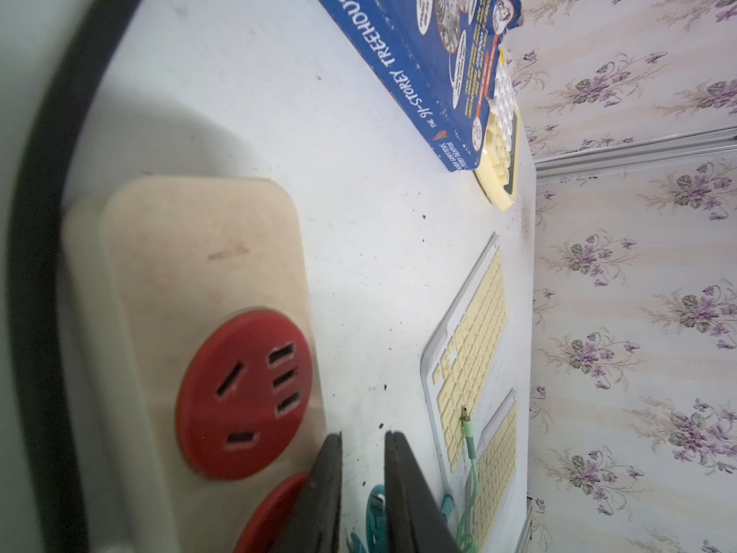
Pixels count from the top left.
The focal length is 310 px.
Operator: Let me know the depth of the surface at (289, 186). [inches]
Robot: I'd estimate 4.7 inches.
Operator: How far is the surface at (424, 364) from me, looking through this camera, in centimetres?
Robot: It's 22.0 centimetres away.
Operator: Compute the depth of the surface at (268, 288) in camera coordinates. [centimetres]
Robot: The depth is 8.2 centimetres.
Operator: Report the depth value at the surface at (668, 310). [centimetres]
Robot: Its depth is about 63.1 centimetres.
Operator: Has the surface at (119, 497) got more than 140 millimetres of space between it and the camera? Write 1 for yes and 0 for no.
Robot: 0
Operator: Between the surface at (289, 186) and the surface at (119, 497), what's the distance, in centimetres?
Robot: I'd say 9.9 centimetres.
